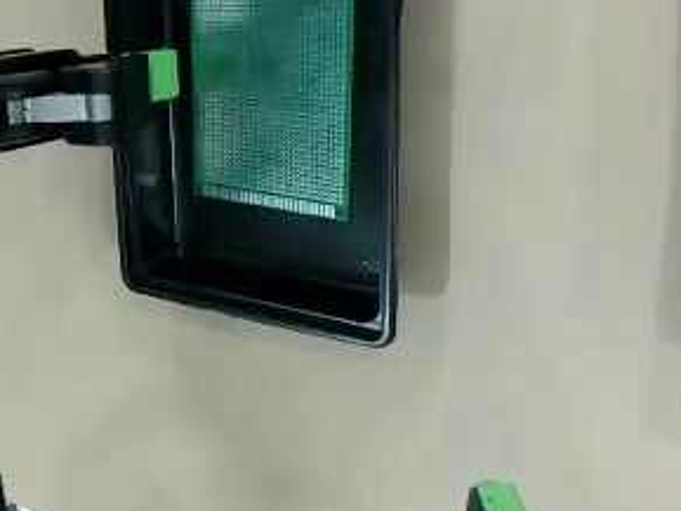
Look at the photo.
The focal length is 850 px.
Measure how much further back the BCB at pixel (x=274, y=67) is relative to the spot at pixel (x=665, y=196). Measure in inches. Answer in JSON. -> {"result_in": 2.4}
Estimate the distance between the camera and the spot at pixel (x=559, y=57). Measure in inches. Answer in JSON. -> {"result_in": 11.6}
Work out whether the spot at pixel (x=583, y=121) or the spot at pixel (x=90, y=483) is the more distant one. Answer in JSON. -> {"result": "spot at pixel (x=90, y=483)"}
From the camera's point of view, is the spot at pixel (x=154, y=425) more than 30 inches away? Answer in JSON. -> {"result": false}
